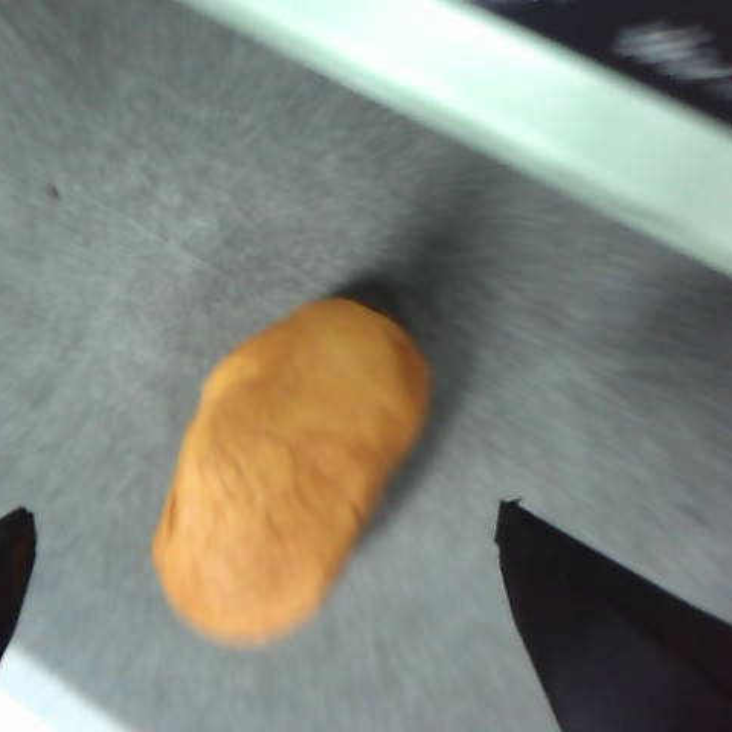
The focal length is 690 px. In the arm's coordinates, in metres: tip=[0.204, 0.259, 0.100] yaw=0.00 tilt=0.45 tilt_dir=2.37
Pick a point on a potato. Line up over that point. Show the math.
Potato: at (292, 465)
Where the gripper would land: (315, 487)
Error right in the image ≈ -0.005 m
Error up in the image ≈ 0.005 m
Image right, in the arm's axes = (cos(yaw), sin(yaw)) = (cos(0.00), sin(0.00)) = (1.000, 0.000)
Image up, in the arm's axes = (-sin(yaw), cos(yaw)) = (0.000, 1.000)
Move = error right · image right + error up · image up = -0.005 · (1.000, 0.000) + 0.005 · (0.000, 1.000) = (-0.005, 0.005) m
Target = tip + move = (0.204, 0.259) + (-0.005, 0.005) = (0.199, 0.264) m
Length of the move = √((-0.005)² + 0.005²) = 0.007 m
Already lined up (within 0.02 m)? 0.007 < 0.02, so yes
